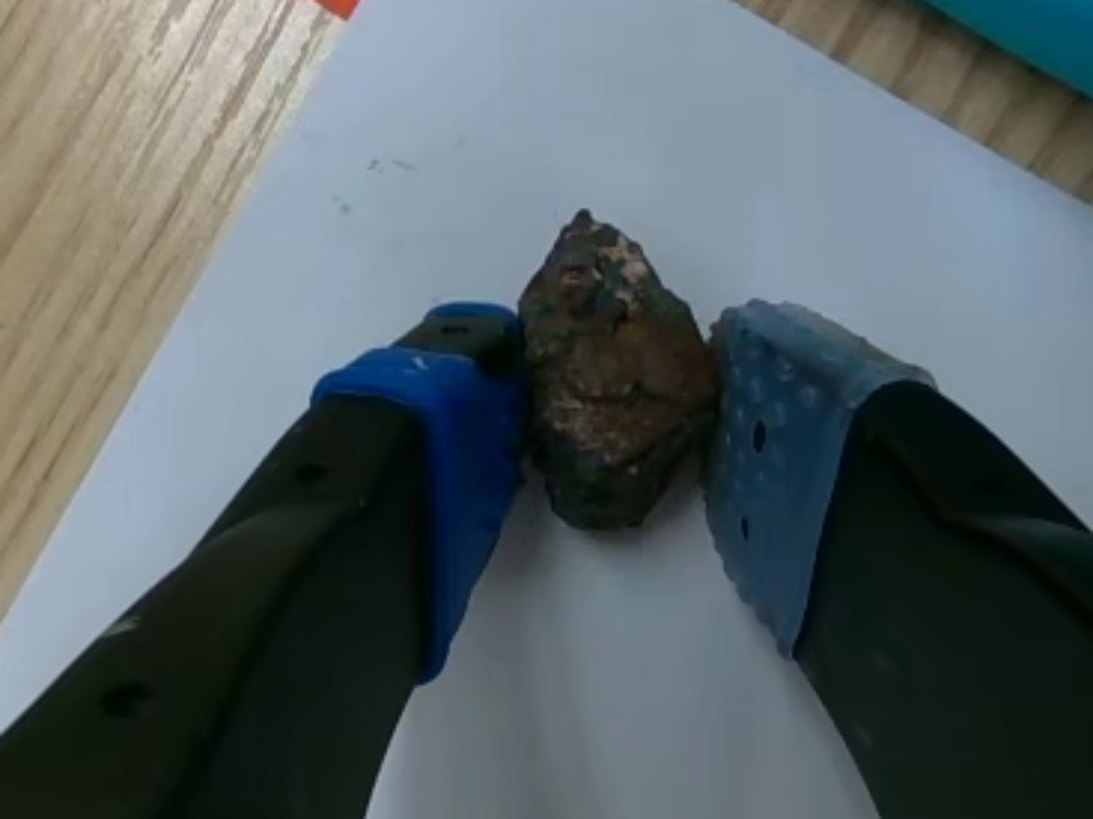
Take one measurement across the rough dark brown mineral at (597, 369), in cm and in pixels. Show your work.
Actual span ≈ 1.9 cm
Edge pixels: (530, 374), (714, 361)
Span in pixels = √((714 − 530)² + (374 − 361)²) = 184 px
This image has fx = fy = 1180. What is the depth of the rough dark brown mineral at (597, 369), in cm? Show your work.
Depth = focal length × actual span / span in pixels = 1180 × 1.9 / 184 = 12.2 cm
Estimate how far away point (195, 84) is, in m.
0.12
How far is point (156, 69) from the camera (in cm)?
12.0
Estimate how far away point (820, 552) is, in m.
0.11
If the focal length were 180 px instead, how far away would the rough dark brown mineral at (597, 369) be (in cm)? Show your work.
Depth = focal length × actual span / span in pixels = 180 × 1.9 / 184 = 1.9 cm
